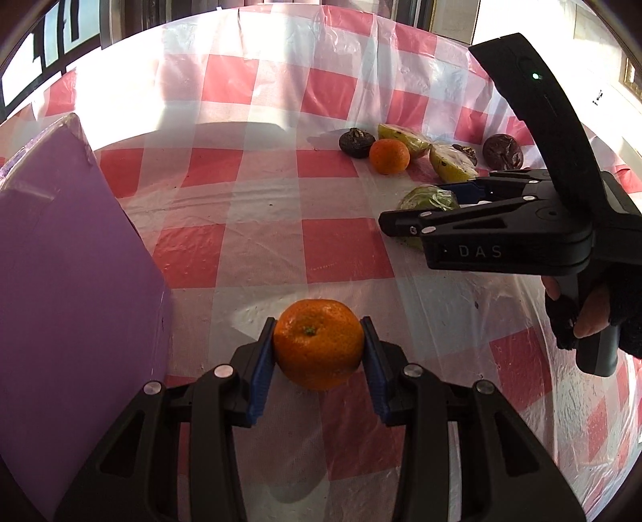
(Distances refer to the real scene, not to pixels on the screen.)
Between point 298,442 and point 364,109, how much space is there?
12.52 inches

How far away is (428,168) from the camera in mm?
252

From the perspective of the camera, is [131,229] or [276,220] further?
[276,220]

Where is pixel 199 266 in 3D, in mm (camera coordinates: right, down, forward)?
(-82, 1, 154)

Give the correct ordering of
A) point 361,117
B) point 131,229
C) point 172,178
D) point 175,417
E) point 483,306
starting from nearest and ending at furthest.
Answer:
point 175,417 < point 131,229 < point 483,306 < point 172,178 < point 361,117

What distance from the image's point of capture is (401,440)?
10.1 centimetres

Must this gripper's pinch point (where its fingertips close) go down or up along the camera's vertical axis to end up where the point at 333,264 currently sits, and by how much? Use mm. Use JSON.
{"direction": "up", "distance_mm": 35}

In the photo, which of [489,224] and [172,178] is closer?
[489,224]

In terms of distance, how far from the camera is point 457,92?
0.236m

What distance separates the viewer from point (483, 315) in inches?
5.77

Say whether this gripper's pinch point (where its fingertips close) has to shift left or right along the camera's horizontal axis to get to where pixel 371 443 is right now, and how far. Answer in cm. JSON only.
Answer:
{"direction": "right", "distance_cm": 2.6}

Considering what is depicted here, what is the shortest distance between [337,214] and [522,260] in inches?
5.48

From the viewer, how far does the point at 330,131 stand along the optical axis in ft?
0.853

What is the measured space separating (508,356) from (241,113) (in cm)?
33.0

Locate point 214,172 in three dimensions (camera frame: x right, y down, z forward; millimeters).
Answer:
(-103, -90, 216)

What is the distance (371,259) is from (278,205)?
8.5 cm

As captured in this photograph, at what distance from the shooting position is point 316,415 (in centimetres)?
10.8

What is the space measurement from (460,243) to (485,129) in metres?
0.324

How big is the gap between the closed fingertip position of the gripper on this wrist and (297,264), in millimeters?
48

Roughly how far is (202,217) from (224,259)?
5.0 centimetres

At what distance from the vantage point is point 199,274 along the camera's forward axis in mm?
150

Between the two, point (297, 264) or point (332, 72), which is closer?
point (297, 264)

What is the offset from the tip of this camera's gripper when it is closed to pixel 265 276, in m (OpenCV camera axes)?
(-0.034, -0.027, 0.023)

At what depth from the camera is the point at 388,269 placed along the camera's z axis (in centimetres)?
16.4

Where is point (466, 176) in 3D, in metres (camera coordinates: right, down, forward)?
(0.143, -0.086, 0.199)

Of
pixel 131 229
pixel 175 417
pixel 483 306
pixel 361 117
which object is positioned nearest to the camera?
pixel 175 417

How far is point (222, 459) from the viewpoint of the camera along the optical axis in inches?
1.67
